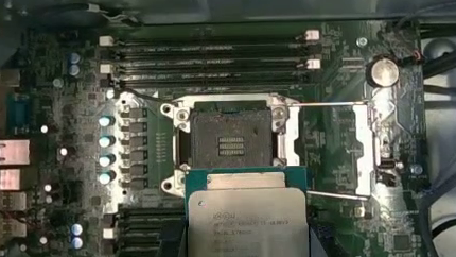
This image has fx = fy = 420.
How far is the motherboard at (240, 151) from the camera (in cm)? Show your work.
Real span ≈ 29.5 cm
Opposite edges: (2, 151), (424, 151)
Span in the image = 424 − 2 = 422 px
Distance from the camera = focal length × real span ÷ span in the image = 420 × 29.5 ÷ 422 = 29.4 cm
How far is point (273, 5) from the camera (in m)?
0.277
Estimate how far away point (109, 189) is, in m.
0.308
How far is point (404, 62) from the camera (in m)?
0.309
